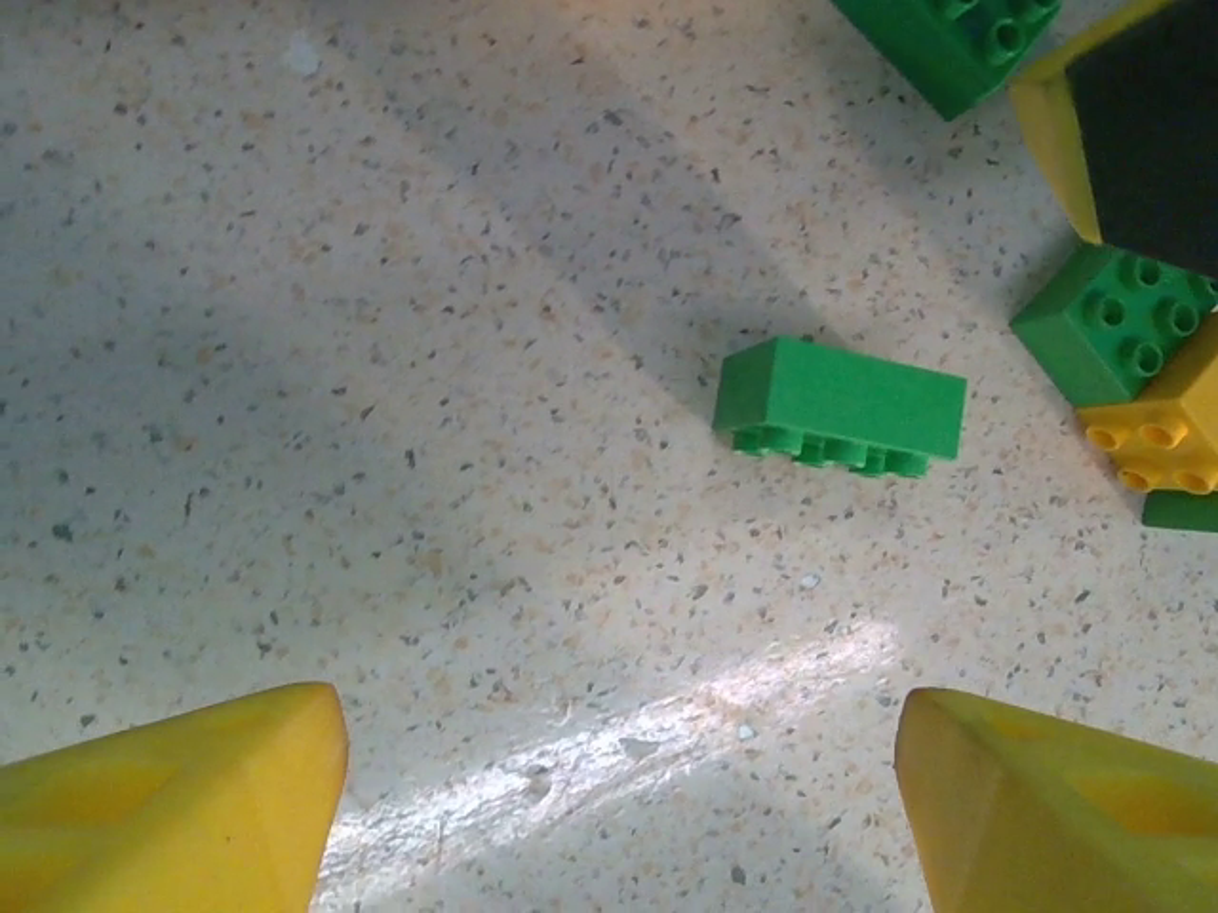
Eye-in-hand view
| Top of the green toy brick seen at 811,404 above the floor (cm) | 3 |
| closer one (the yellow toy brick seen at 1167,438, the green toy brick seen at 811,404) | green toy brick |
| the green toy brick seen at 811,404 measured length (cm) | 6 |
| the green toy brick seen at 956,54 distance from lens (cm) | 18 |
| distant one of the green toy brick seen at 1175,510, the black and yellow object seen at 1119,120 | green toy brick |
